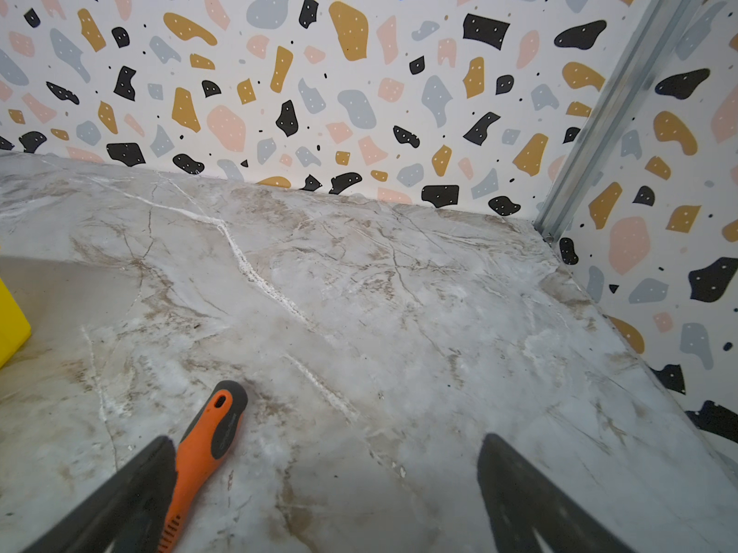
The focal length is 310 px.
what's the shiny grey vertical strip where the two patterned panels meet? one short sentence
It looks like a metal corner post or profile joining the panels.
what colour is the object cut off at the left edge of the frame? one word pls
Yellow
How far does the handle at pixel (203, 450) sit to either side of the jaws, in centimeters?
6.3 centimeters to the left, more or less.
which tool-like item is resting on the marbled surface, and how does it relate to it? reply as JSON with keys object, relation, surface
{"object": "handled tool", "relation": "on", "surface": "marbled surface"}
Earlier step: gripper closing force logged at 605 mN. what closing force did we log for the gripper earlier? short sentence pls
The logged gripper closing force was 605 mN.
